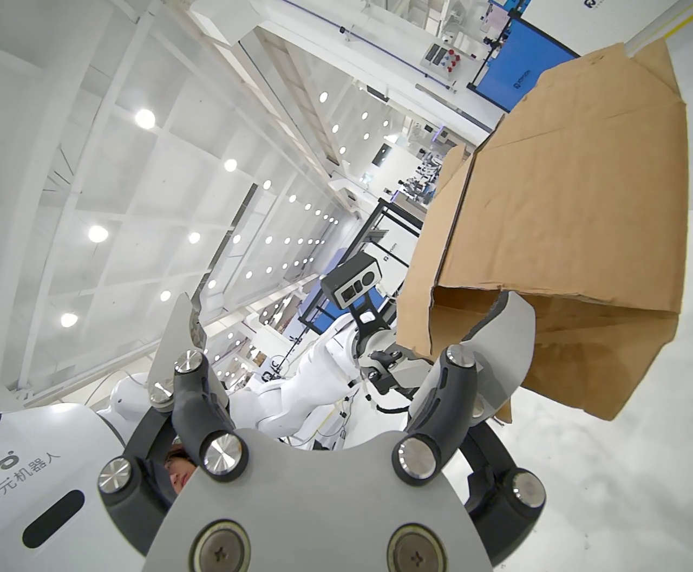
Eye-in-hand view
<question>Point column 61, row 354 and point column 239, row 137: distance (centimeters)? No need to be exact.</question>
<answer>They're about 411 cm apart.</answer>
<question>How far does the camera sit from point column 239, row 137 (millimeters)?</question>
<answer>It's 4196 mm away.</answer>
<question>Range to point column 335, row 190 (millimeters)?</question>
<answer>I'd estimate 6349 mm.</answer>
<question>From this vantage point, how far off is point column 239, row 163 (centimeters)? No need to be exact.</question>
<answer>Around 446 cm.</answer>
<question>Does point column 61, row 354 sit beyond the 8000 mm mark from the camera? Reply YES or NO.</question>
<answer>NO</answer>
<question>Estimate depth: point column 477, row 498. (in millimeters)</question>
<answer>Close to 69 mm.</answer>
